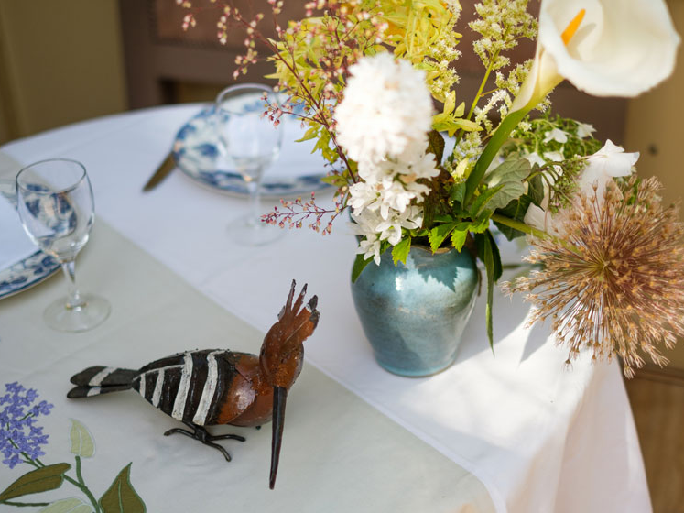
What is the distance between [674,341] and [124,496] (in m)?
0.54

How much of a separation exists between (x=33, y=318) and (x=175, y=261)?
20 centimetres

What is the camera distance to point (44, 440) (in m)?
0.71

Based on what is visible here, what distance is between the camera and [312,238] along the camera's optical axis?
104 centimetres

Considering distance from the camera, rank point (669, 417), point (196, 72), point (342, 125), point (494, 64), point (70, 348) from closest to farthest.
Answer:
point (342, 125) < point (494, 64) < point (70, 348) < point (669, 417) < point (196, 72)

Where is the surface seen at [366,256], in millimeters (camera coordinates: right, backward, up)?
(24, -663, 0)

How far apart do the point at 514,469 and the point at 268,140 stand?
0.58 m

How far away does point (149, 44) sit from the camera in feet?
6.99

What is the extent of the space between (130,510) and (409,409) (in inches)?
11.9

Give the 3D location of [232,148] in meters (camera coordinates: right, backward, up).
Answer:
(-0.16, -1.00, 0.16)

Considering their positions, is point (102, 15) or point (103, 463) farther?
point (102, 15)

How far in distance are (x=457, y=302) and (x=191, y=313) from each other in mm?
361

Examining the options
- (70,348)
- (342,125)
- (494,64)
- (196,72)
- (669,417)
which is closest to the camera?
(342,125)

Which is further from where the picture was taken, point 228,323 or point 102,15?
point 102,15

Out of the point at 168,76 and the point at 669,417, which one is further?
the point at 168,76

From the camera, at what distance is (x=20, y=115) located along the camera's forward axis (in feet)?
8.03

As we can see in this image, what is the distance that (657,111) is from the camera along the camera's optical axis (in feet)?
6.06

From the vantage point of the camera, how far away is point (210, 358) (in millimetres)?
680

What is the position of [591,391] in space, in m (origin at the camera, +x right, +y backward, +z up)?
(0.29, -0.81, -0.16)

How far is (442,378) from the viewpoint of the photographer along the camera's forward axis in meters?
0.79

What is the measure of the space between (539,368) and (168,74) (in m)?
1.72

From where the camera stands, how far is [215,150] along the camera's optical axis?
120 centimetres

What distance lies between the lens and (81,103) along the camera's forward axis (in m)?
2.54
